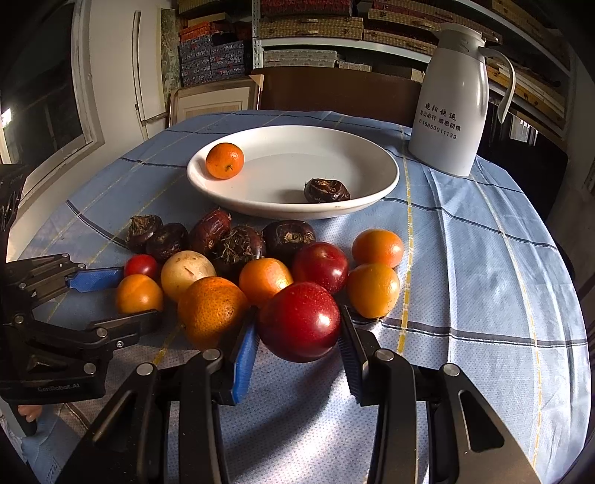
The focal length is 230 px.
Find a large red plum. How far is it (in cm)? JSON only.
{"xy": [299, 321], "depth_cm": 9.6}
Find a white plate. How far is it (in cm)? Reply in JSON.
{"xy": [372, 201], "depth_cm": 18.8}
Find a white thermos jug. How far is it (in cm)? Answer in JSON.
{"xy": [452, 101], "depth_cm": 24.7}
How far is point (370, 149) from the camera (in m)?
0.29
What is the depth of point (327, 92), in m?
0.94
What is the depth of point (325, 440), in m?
0.09
